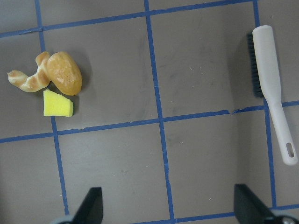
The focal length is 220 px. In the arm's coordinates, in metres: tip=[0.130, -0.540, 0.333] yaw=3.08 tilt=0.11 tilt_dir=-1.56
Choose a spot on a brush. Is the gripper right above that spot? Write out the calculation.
Brush: at (271, 89)
Where the gripper would land: (158, 138)
Offset right in the picture ≈ 0.223 m
Offset up in the picture ≈ 0.099 m
Picture right, in the arm's axes = (cos(yaw), sin(yaw)) = (cos(3.08), sin(3.08)) = (-0.998, 0.062)
Picture up, in the arm's axes = (-sin(yaw), cos(yaw)) = (-0.062, -0.998)
Move = offset right × picture right + offset up × picture up = 0.223 × (-0.998, 0.062) + 0.099 × (-0.062, -0.998) = (-0.229, -0.085) m
Target = tip + move = (0.130, -0.540) + (-0.229, -0.085) = (-0.099, -0.625) m
Distance to move = √((-0.229)² + (-0.085)²) = 0.244 m
Lined up (within 0.02 m)? 0.244 ≥ 0.02, so no
